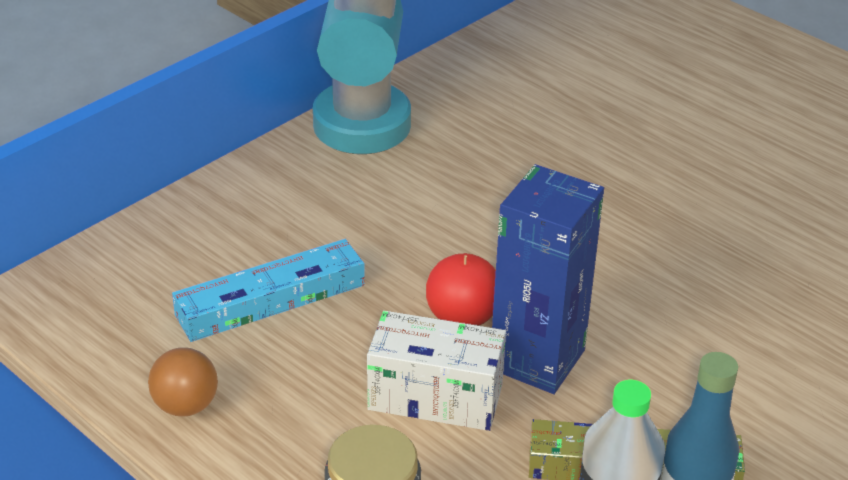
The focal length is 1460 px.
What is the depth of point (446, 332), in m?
1.418
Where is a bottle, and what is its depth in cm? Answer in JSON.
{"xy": [706, 427], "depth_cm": 118.9}
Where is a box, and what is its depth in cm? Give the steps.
Location: (435, 370)
Endpoints: (367, 359), (502, 381)
Size in the image = sqrt((502 - 367)**2 + (381 - 359)**2) = 137 px
Physical size ~ 13.3 cm
Distance = focal length * physical size / size in the image = 1460 * 13.3 / 137 = 141.7 cm
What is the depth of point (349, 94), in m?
1.748
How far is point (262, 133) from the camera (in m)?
1.804
